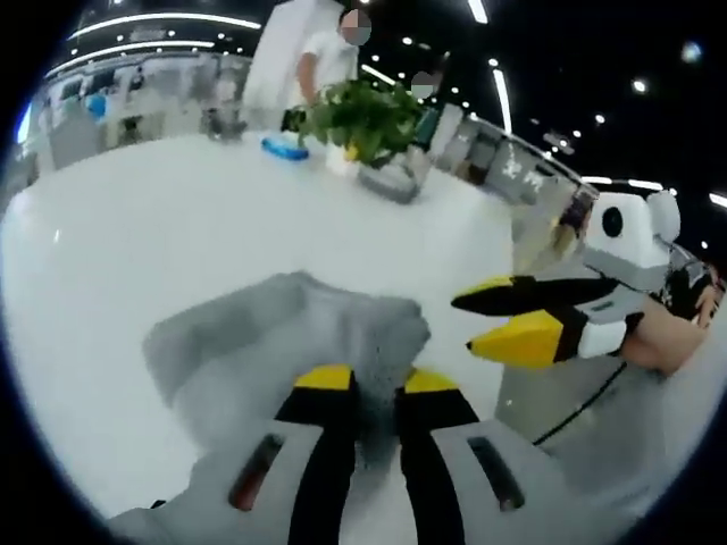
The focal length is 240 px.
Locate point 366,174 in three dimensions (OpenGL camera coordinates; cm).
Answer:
(-1.9, 26.3, -65.2)

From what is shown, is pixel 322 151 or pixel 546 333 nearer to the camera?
pixel 546 333

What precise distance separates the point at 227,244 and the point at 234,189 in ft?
0.658

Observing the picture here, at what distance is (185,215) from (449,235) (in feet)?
1.860

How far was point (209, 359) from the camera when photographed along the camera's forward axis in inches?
4.86

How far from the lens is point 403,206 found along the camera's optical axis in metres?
0.633

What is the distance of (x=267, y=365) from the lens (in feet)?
0.400

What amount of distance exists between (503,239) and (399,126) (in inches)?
19.89

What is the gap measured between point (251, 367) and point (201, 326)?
5.0 centimetres

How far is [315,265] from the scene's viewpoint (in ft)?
1.051

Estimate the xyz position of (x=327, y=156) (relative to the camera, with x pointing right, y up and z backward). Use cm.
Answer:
(-14.7, 36.2, -72.1)

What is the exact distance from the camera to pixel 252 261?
0.923 ft

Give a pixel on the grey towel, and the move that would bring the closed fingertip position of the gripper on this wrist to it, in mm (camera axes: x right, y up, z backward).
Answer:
(284, 341), offset (-49, 7, -7)

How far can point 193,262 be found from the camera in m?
0.240

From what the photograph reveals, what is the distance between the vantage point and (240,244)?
0.298 metres

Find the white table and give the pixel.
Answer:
[136,227]

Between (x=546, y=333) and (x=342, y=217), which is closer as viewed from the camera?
(x=546, y=333)

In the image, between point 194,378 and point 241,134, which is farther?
point 241,134

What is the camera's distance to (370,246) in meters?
0.404
